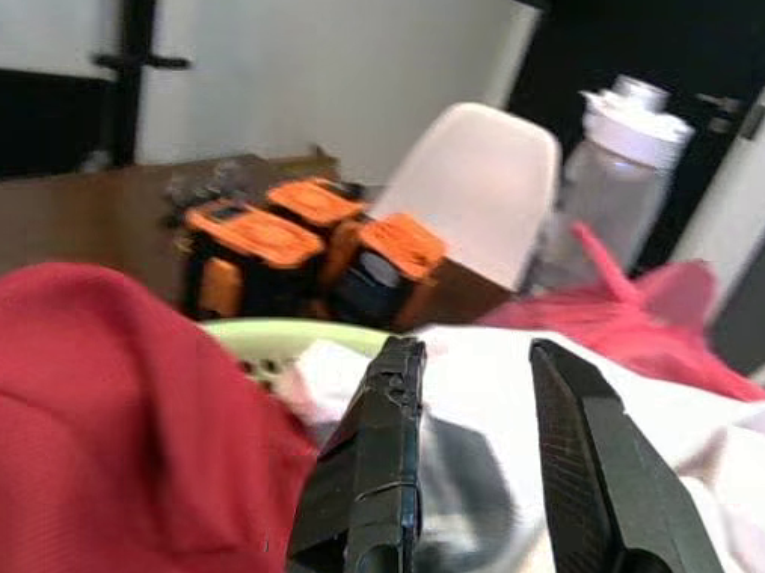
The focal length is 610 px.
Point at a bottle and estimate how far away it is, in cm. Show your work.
Pixel: (616, 180)
Edges: (562, 179), (660, 209)
Size in the image = √((660 − 562)² + (209 − 179)²) = 102 px
Physical size ≈ 7.4 cm
Distance from the camera = focal length × physical size ÷ size in the image = 610 × 7.4 ÷ 102 = 44.3 cm
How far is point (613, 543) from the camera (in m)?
0.067
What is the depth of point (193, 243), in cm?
38.2
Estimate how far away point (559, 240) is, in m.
0.463
